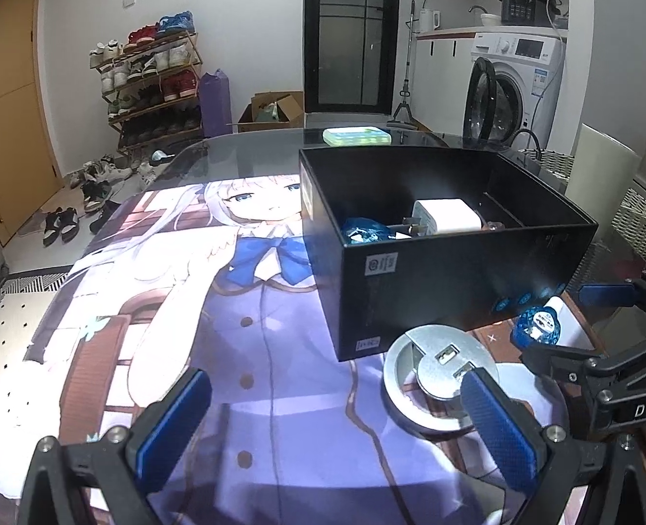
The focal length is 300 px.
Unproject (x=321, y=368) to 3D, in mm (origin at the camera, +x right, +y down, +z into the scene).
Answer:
(-1, 55, 148)

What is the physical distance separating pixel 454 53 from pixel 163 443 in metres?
2.119

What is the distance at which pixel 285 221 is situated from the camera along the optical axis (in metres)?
0.260

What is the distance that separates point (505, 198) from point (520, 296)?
0.108 meters

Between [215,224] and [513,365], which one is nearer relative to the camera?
[513,365]

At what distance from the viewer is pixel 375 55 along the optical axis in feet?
6.858

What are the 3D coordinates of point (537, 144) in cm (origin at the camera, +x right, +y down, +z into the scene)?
(65.8, -38.4, 70.2)

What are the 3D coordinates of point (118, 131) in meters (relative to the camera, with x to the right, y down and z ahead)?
(-1.449, -0.954, 1.601)

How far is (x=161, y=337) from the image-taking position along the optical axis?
0.161 m

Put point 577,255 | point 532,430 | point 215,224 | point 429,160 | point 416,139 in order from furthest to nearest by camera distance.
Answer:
1. point 416,139
2. point 215,224
3. point 429,160
4. point 577,255
5. point 532,430

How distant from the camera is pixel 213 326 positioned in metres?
0.170

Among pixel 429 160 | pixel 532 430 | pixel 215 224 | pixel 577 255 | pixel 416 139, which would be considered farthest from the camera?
pixel 416 139

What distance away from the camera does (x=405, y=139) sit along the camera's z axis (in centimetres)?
50.0

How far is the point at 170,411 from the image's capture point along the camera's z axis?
7.5 centimetres

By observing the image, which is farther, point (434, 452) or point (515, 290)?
point (515, 290)

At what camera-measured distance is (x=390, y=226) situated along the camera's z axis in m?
0.234

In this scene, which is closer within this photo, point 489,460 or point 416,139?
point 489,460

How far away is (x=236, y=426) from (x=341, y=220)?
16.3 centimetres

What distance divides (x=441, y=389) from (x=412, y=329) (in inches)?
1.41

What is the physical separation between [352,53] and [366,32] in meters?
0.238

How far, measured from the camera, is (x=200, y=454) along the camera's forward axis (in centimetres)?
10.9

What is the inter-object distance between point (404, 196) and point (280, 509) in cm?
22.2

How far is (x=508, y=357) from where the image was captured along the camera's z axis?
146 mm
